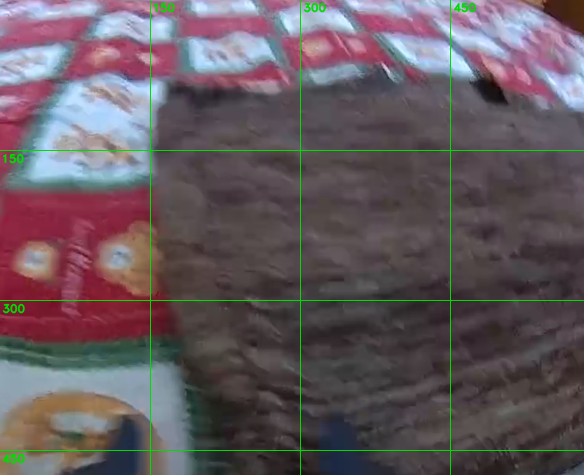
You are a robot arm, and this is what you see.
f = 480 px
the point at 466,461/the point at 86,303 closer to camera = the point at 466,461
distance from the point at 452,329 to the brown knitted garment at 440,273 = 2.2 centimeters
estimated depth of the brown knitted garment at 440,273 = 17.3 centimeters
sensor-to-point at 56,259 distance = 17.1 centimeters
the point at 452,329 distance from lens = 16.1 centimeters
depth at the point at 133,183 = 22.1 centimeters
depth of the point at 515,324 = 16.4 centimeters
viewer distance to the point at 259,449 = 11.9 centimeters
